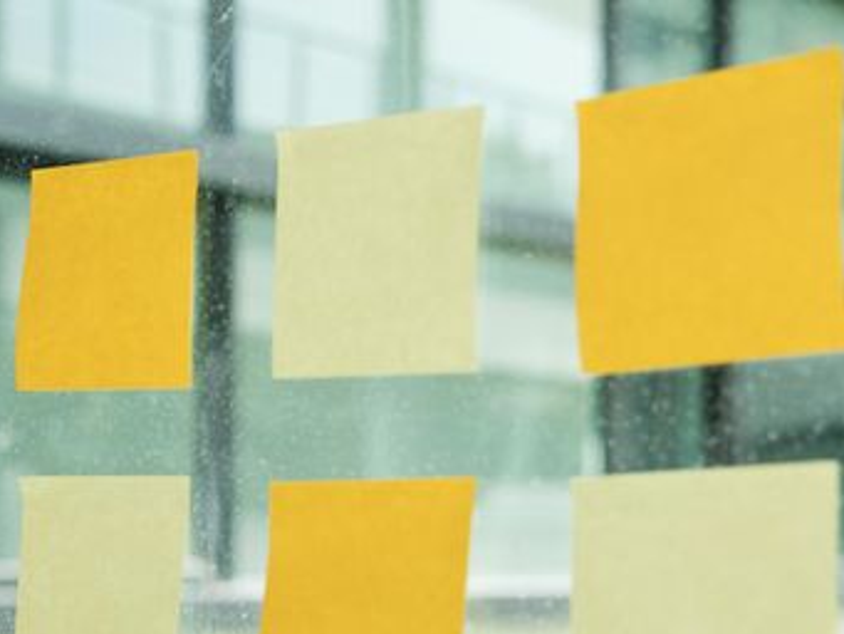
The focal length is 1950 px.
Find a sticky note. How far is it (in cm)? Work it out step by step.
Position in the image: (714, 219)
Edge pixels: (639, 370), (798, 55)
Apparent span = sqrt((798 - 639)**2 + (370 - 55)**2) = 353 px
Actual span ~ 8.6 cm
Depth = focal length * actual span / apparent span = 1950 * 8.6 / 353 = 47.5 cm
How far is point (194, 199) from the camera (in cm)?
54.4
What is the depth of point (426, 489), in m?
0.510
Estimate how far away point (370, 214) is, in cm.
51.6
